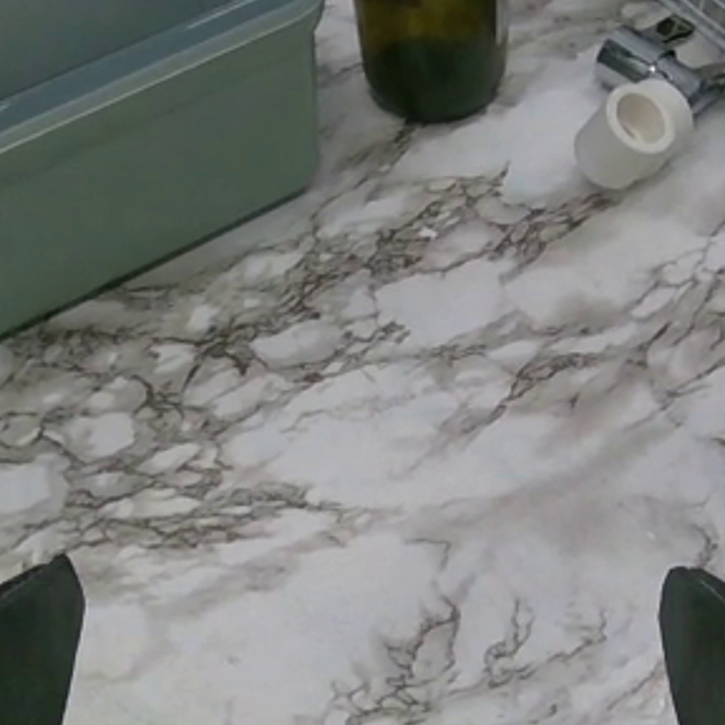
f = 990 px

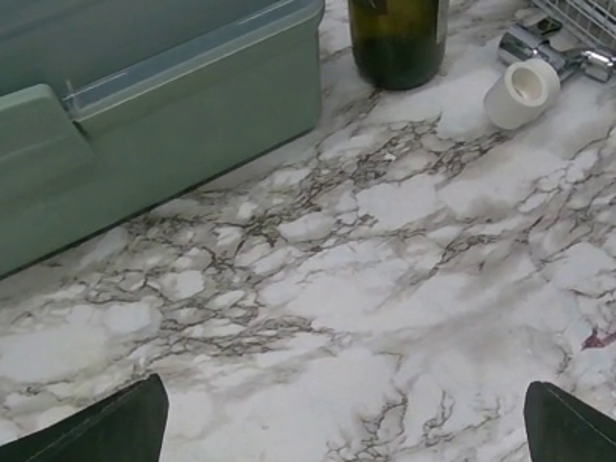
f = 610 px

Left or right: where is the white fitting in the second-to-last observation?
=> Right
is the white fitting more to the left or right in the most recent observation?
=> Right
